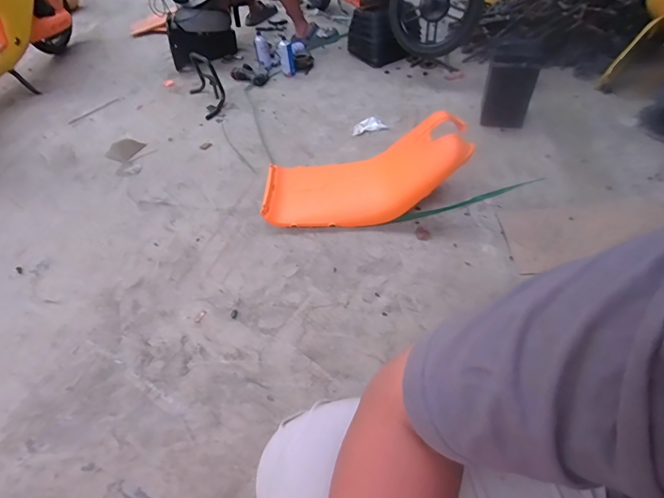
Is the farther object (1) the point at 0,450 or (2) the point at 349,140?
(2) the point at 349,140

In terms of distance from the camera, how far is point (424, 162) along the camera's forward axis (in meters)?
1.206

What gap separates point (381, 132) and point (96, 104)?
1.588 m

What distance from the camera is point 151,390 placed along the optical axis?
96.9 cm

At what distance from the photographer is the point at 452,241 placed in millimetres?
1244

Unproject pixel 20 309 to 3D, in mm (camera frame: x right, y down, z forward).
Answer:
(-955, 185, 1170)

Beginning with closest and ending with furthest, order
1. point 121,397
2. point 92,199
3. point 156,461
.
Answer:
point 156,461 → point 121,397 → point 92,199

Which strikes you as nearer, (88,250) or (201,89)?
(88,250)

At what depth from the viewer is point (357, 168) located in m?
1.270

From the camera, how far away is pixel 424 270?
1149 millimetres

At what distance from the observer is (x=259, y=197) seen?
142.6 centimetres

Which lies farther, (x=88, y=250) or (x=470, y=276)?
(x=88, y=250)

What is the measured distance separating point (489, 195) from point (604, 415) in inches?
52.11

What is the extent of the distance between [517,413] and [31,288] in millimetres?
1459

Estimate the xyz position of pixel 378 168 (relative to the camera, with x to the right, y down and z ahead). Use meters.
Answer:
(0.150, -0.259, 1.245)

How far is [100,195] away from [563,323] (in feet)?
5.638

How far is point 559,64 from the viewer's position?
88.12 inches

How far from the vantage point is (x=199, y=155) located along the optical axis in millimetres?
1662

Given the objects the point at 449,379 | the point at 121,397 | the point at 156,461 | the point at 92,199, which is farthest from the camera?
the point at 92,199

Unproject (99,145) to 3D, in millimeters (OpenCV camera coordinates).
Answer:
(-1065, -474, 1757)

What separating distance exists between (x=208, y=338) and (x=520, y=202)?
112.8cm

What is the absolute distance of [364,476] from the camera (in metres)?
0.286

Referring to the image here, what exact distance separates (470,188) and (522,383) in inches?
52.72
